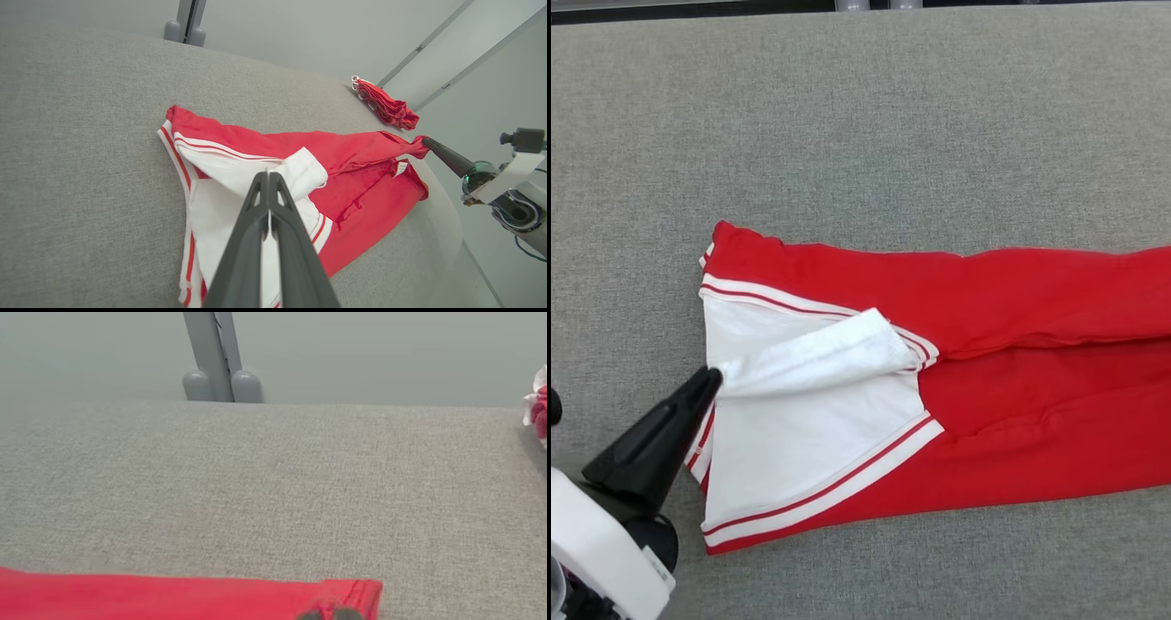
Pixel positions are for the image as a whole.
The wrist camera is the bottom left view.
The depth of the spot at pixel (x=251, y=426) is 0.336 metres.
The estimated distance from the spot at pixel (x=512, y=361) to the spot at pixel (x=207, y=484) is 0.487 metres.
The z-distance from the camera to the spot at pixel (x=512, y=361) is 0.605 metres.
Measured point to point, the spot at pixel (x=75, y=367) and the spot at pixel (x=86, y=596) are 0.663 metres apart.
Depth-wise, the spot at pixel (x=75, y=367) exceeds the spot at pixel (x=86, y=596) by 0.598 metres.
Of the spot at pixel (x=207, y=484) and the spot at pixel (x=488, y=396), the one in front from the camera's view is the spot at pixel (x=207, y=484).
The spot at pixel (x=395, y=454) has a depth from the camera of 0.288 metres.
